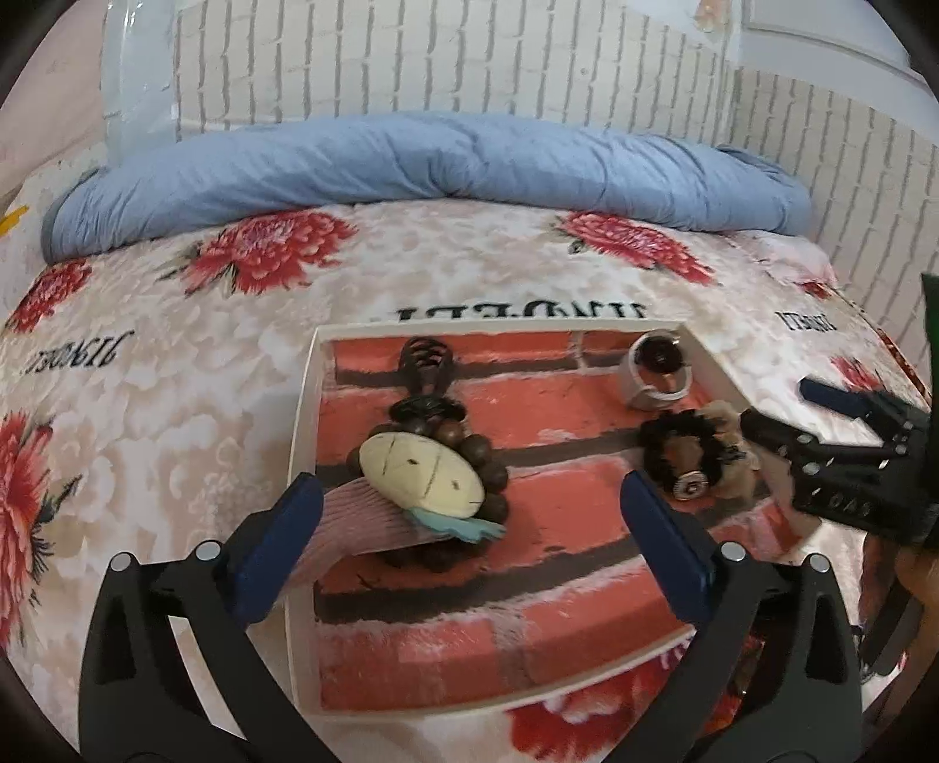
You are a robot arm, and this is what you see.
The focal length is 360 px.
Locate a floral bedspread and estimate the distance from the camera (cm). Not visible? Then just say "null".

(175, 382), 22.7cm

Point to the rolled blue blanket, then give the depth in cm. Not visible? Then just say "null".

(410, 164), 51.6cm

